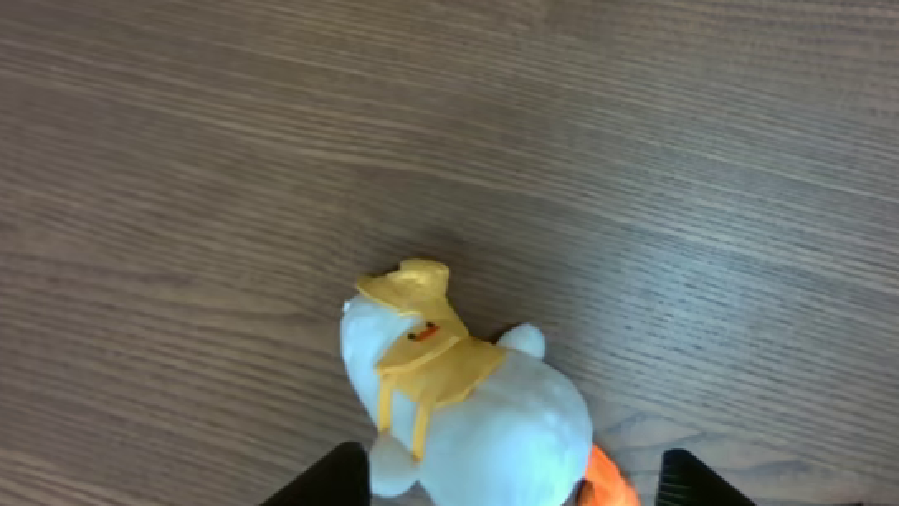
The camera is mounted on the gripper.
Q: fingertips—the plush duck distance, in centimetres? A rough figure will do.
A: Roughly 11 cm.
